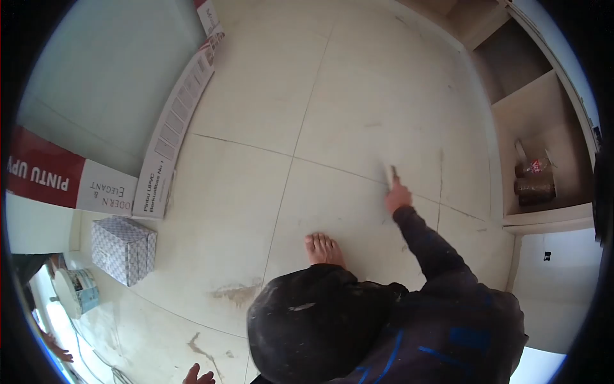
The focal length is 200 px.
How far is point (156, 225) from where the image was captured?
48.3cm

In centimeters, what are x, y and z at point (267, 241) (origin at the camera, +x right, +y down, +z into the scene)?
(-11.6, 12.8, 54.7)

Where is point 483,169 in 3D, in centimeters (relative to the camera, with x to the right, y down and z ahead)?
(98.1, -15.1, 76.4)

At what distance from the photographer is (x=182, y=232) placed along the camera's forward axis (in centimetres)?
51.0

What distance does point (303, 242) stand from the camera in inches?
21.66

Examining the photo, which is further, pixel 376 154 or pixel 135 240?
pixel 376 154

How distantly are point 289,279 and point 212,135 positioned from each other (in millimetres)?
552

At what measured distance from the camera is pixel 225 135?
22.52 inches

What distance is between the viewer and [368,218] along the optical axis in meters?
0.60

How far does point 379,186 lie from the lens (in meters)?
0.62

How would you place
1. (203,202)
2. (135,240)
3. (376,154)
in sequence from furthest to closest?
(376,154) → (203,202) → (135,240)

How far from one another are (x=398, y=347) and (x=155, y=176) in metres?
0.61

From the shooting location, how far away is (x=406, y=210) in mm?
463

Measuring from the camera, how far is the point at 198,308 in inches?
18.87

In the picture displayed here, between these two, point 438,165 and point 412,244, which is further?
point 438,165

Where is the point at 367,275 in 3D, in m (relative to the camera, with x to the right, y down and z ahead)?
(0.186, 0.251, 0.570)

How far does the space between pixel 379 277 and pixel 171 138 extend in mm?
767

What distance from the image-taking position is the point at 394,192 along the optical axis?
542 mm

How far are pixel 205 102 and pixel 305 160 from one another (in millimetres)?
410

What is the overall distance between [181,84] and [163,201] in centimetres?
35.0

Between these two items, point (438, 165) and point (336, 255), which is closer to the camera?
point (336, 255)

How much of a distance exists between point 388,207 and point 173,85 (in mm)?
704

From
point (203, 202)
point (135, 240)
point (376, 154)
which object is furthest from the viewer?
point (376, 154)
